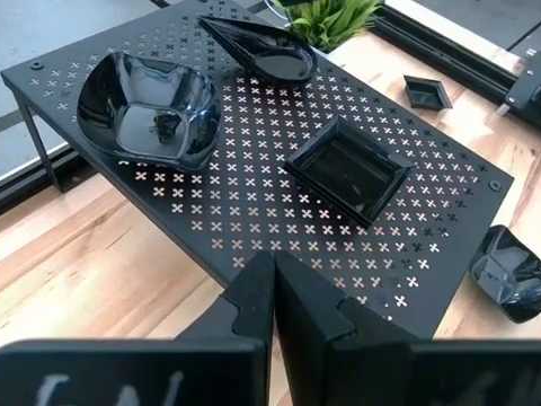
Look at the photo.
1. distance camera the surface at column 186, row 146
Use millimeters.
212 millimeters or so.
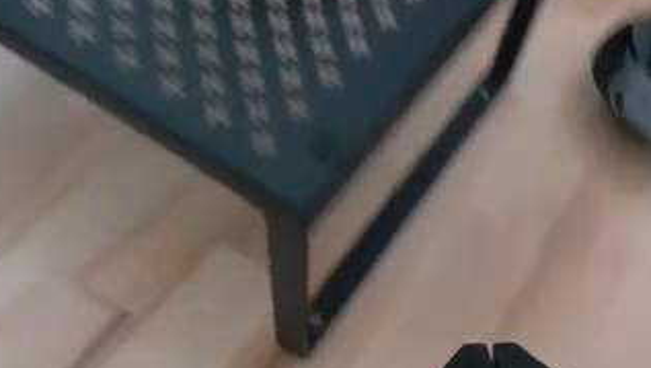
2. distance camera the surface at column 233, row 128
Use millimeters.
196 millimeters or so.
